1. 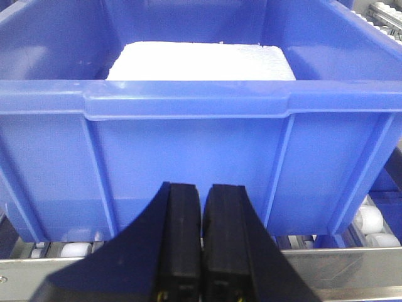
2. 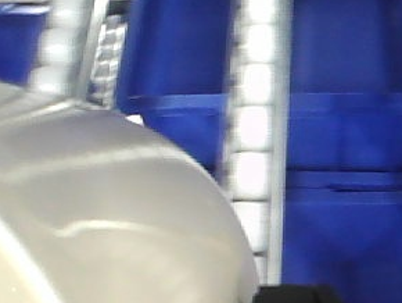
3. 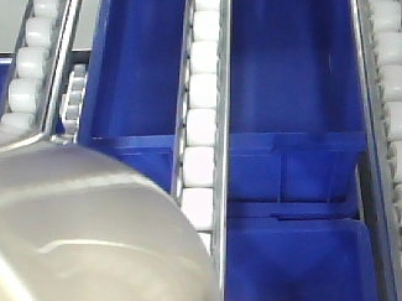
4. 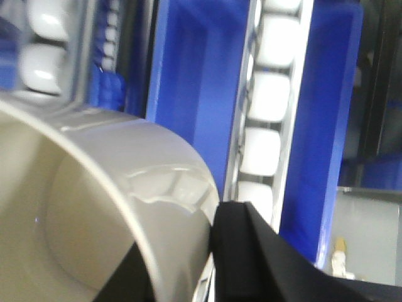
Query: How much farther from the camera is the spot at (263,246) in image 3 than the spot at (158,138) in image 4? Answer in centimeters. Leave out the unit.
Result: 70.3
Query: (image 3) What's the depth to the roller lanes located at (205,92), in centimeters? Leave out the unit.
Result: 49.0
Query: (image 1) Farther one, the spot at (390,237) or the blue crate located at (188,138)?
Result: spot at (390,237)
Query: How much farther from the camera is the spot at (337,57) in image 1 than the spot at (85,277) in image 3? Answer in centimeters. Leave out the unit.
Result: 23.2
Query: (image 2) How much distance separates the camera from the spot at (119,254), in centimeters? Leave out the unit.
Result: 8.3
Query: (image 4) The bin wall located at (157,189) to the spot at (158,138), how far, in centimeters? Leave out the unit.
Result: 3.0
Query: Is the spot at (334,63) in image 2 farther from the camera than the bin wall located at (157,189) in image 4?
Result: yes
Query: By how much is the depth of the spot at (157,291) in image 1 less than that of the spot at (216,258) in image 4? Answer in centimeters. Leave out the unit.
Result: 2.5
